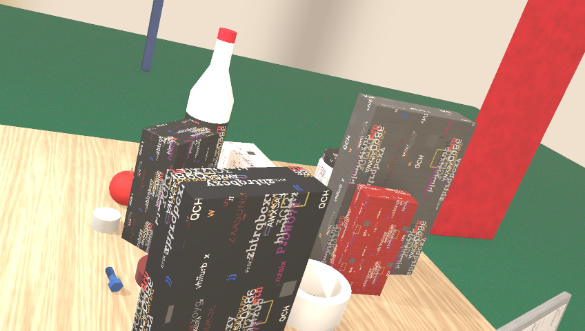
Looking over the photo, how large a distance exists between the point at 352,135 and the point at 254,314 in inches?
12.03

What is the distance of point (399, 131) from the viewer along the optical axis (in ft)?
2.523

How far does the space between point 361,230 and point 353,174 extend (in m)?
0.082

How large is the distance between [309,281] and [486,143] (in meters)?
1.959

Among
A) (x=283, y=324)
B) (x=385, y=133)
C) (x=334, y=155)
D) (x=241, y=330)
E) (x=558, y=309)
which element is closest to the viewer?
(x=558, y=309)

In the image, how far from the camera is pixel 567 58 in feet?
7.992

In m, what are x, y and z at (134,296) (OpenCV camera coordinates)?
(-0.199, 0.166, 0.666)

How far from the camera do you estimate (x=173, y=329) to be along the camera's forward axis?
0.543 metres

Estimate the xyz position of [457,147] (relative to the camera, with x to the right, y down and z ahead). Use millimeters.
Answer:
(258, -28, 827)

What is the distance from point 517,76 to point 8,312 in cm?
230.6

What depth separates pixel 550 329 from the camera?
0.542 metres

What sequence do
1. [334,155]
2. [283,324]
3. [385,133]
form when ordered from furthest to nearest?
[334,155], [385,133], [283,324]

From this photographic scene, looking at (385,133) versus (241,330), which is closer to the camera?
(241,330)

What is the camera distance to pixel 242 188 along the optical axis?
20.87 inches

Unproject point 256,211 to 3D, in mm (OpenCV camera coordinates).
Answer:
(-36, 47, 535)

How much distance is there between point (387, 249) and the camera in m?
0.795

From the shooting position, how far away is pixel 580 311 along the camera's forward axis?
2356 millimetres

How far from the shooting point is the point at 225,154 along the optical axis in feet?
3.446

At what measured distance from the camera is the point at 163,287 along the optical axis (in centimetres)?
53.1

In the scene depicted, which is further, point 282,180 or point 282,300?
point 282,300

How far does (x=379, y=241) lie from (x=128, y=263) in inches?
14.15

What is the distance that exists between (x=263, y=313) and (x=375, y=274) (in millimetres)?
247

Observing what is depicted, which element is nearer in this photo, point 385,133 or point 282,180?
point 282,180
